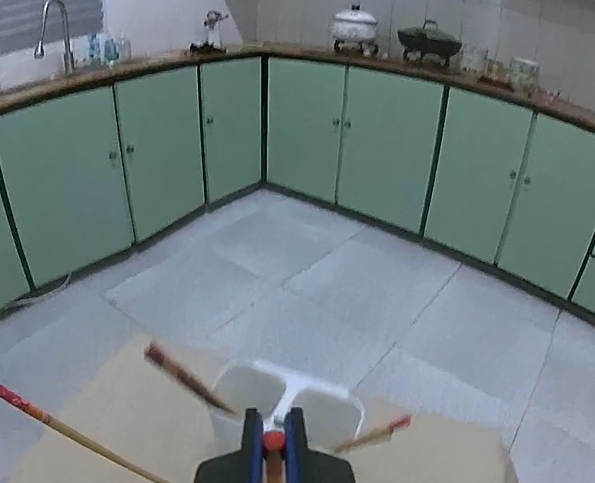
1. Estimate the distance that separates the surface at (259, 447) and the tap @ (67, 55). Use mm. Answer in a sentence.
The Euclidean distance from the surface at (259, 447) to the tap @ (67, 55) measures 2080 mm.
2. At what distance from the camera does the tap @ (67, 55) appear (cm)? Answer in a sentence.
The tap @ (67, 55) is at a depth of 166.5 cm.
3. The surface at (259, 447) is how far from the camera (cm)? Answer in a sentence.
From the viewpoint of this photo, the surface at (259, 447) is 10.3 cm away.
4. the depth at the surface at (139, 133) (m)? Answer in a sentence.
From the viewpoint of this photo, the surface at (139, 133) is 1.665 m away.
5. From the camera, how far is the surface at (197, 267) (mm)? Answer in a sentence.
From the viewpoint of this photo, the surface at (197, 267) is 1764 mm away.
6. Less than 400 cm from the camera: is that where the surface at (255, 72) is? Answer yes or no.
yes
